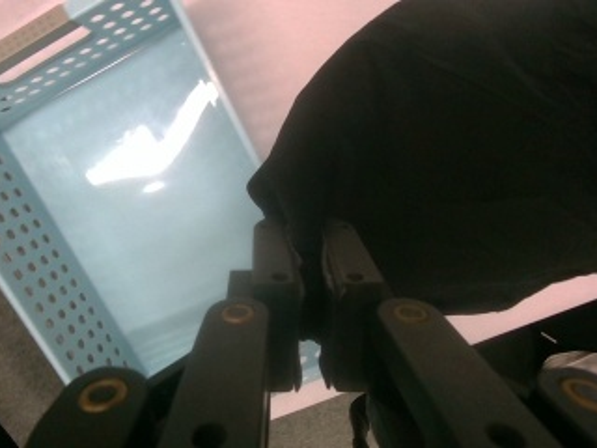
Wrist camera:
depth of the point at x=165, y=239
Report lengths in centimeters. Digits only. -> 35.0
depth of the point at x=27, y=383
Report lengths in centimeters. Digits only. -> 109.7
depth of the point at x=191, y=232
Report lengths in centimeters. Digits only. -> 34.9
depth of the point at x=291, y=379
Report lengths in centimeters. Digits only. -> 8.4
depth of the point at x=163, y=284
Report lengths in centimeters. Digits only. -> 36.1
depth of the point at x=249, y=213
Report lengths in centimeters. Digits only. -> 34.8
